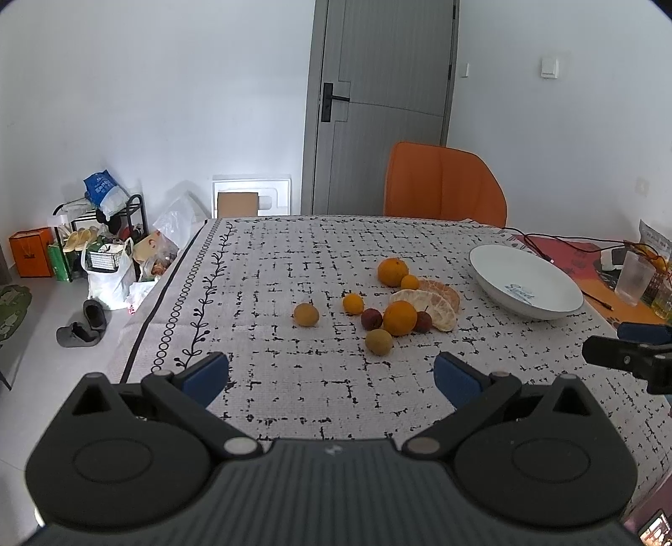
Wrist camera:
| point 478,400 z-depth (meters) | 0.076 |
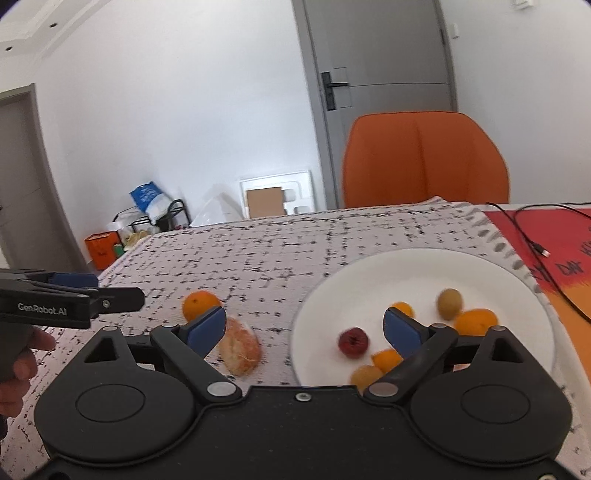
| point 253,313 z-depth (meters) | 0.277 |
